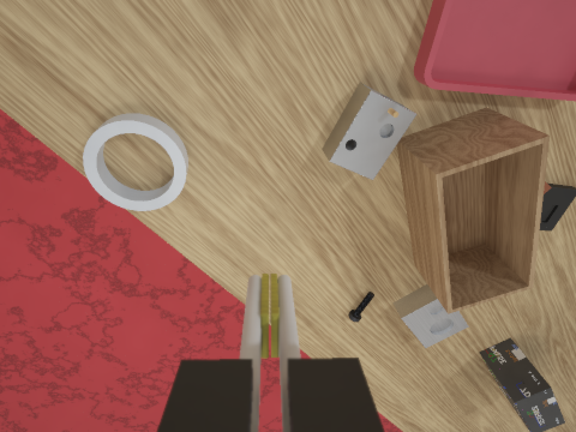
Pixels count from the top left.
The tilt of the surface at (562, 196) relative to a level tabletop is 0°.
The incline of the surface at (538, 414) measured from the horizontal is 0°.
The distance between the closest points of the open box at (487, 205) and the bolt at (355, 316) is 2.8 in.
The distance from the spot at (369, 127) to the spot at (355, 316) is 11.8 in.
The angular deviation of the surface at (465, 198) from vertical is 90°.
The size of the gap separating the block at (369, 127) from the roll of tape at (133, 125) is 5.8 in.
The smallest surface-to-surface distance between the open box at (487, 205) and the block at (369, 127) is 0.7 in.
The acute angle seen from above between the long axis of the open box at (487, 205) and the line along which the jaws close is 71°.
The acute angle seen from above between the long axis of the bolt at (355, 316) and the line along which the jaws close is 66°.
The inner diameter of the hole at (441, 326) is 1.4 in.
